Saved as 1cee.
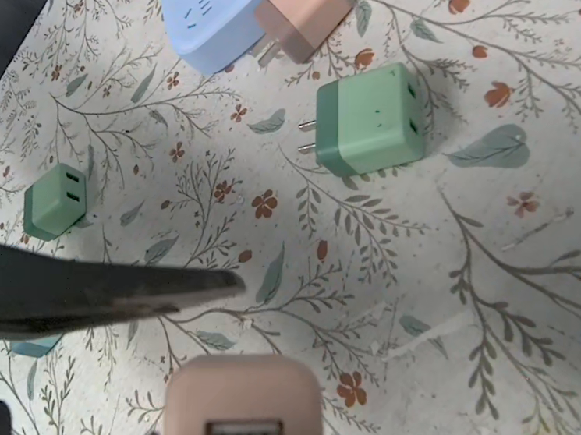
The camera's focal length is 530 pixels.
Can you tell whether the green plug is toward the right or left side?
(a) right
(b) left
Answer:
b
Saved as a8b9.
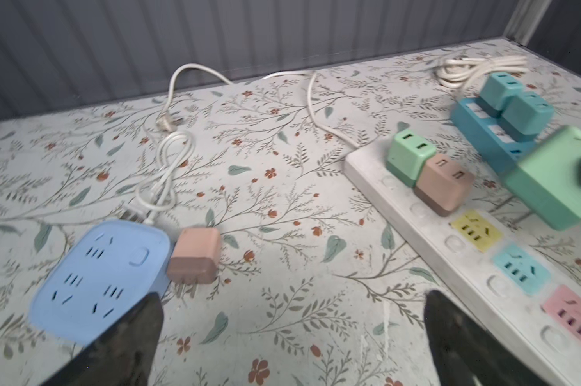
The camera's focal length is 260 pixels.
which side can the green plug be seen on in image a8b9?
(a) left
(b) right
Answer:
b
